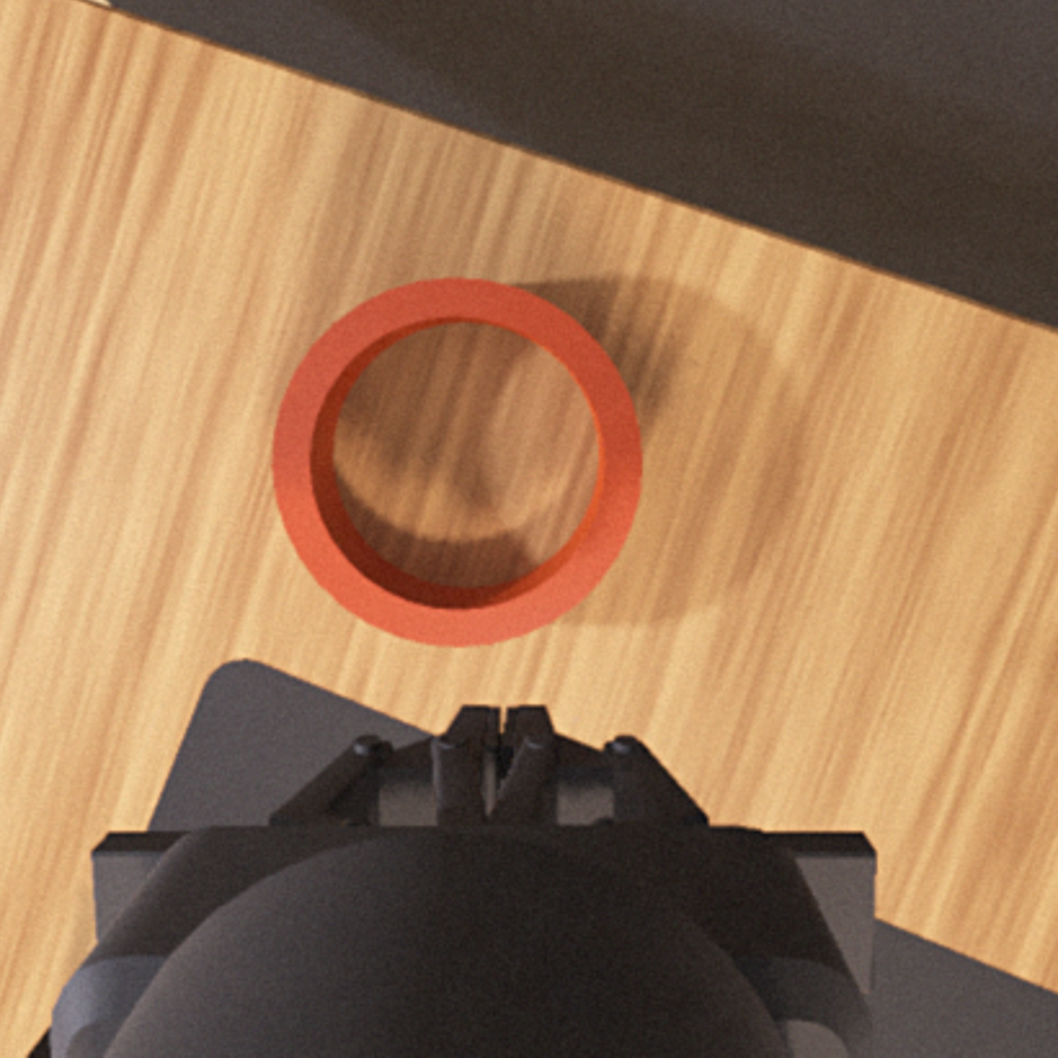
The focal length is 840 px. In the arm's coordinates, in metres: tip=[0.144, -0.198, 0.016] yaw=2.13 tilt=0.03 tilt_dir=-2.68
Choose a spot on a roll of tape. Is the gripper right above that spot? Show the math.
Roll of tape: at (344, 543)
Going straight down, the gripper lands at: (517, 631)
Gap right in the image ~ -0.045 m
Gap up in the image ~ 0.029 m
Image right, in the arm's axes = (cos(yaw), sin(yaw)) = (cos(2.13), sin(2.13)) = (-0.531, 0.848)
Image up, in the arm's axes = (-sin(yaw), cos(yaw)) = (-0.848, -0.531)
Move = gap right * image right + gap up * image up = -0.045 * (-0.531, 0.848) + 0.029 * (-0.848, -0.531) = (-0.001, -0.054) m
New position = tip + move = (0.144, -0.198) + (-0.001, -0.054) = (0.143, -0.252) m
Distance to move = sqrt((-0.001)**2 + (-0.054)**2) = 0.054 m
Lined up (within 0.02 m)? 0.054 >= 0.02, so no
